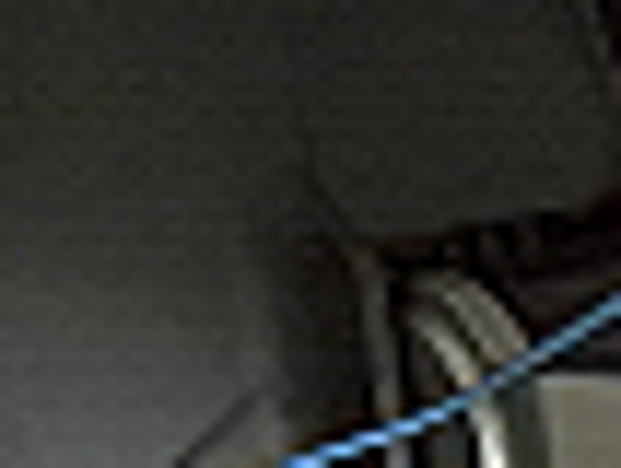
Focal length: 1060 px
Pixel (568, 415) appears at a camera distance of 0.350 meters.
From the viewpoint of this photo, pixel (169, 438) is 0.412 meters away.
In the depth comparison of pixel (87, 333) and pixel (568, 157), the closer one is pixel (87, 333).
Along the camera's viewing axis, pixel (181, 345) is 0.418 meters out.
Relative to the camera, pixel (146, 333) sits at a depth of 0.415 meters.
